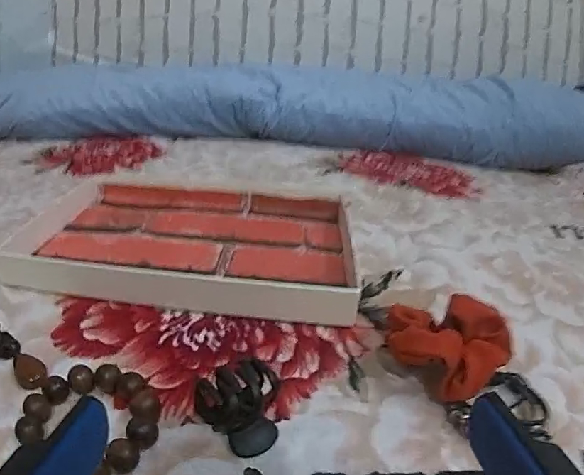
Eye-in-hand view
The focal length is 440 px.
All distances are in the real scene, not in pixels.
straight-line distance the spot at pixel 159,214 to the spot at pixel 530,55: 126.9 cm.
d(the spot at pixel 160,333, the spot at pixel 160,314): 2.1 cm.
range to the spot at pixel 530,55: 117.2 cm.
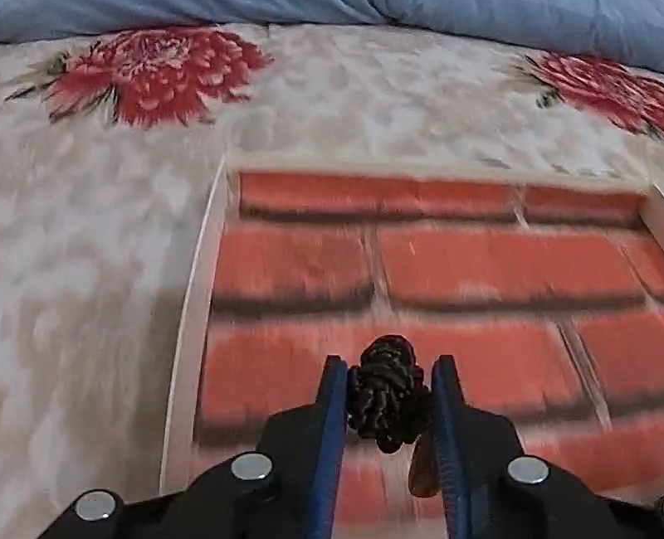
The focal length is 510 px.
straight-line distance the spot at pixel 547,110 to the spot at pixel 630,42: 29.3 cm.
d(the spot at pixel 452,488, the spot at pixel 571,465): 17.8 cm.
range to the spot at pixel 452,488: 7.5 cm.
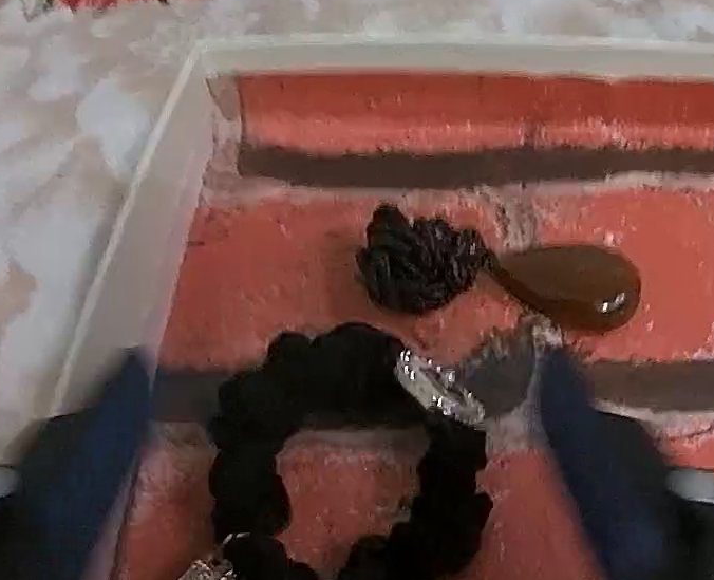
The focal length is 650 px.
straight-line distance the spot at pixel 129,5 to the spot at pixel 363,122: 16.1 cm.
d(the spot at pixel 513,406, the spot at pixel 671,315): 5.1 cm.
range to the spot at pixel 265,198: 18.8 cm.
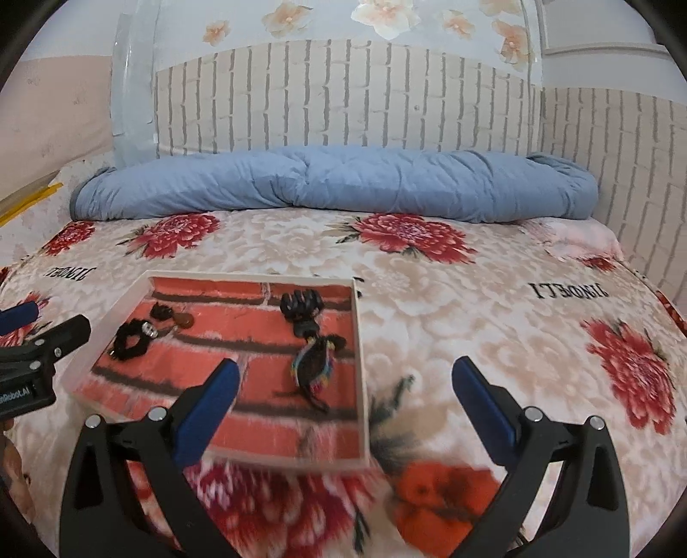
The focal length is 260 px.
straight-line distance the spot at pixel 139,327 to the spot at pixel 369,266: 35.3 cm.
d(the spot at pixel 150,125, the spot at pixel 529,147): 181.0 cm.
range to the spot at pixel 139,327: 25.2 cm.
